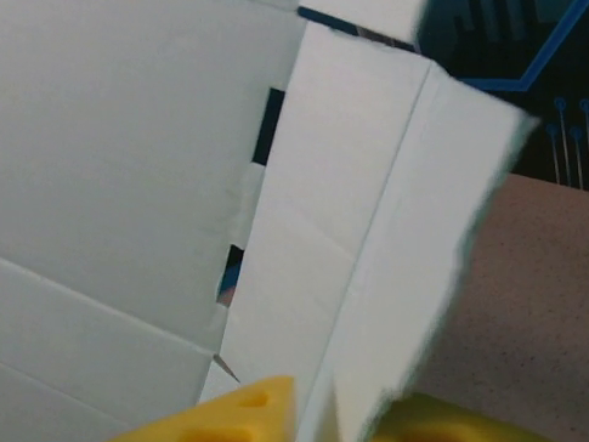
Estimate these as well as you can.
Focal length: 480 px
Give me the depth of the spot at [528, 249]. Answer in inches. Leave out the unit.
22.7

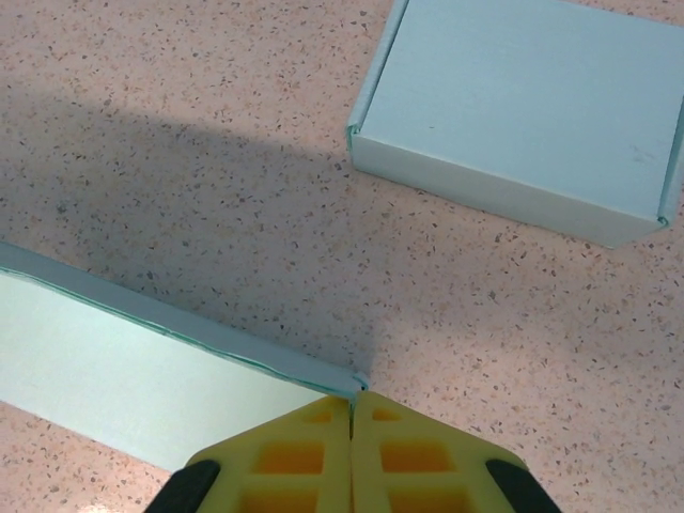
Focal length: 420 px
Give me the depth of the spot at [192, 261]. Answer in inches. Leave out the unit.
9.3

